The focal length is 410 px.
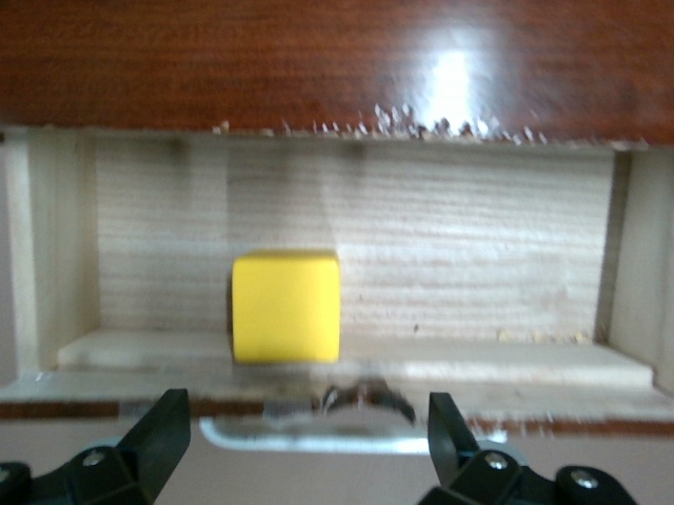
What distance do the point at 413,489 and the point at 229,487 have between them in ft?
0.439

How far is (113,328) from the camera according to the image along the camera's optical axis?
235 millimetres

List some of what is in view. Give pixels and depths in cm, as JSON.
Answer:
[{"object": "handle", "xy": [349, 435], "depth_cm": 21.7}, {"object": "block", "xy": [285, 307], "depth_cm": 18.7}, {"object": "tray", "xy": [441, 231], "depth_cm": 23.4}]

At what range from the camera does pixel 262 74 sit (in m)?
0.141

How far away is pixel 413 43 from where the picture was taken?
0.463 feet

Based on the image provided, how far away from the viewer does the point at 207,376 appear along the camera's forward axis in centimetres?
19.2

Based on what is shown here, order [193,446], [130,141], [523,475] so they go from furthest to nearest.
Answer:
[193,446]
[130,141]
[523,475]

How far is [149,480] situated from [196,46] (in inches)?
5.50

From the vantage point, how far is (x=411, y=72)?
0.142 m

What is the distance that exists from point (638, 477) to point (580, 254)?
20.0 centimetres

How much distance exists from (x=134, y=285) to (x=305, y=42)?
16.9 cm

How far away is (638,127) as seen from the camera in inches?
5.73

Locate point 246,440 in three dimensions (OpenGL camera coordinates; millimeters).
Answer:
(-49, -98, -213)

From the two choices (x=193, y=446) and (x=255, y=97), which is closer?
(x=255, y=97)

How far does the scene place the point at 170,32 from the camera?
139 millimetres

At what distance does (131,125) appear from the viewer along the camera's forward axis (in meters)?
0.141

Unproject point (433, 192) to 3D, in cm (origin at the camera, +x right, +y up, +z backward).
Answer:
(5.3, 3.5, -23.2)

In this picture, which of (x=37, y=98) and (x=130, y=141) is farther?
(x=130, y=141)
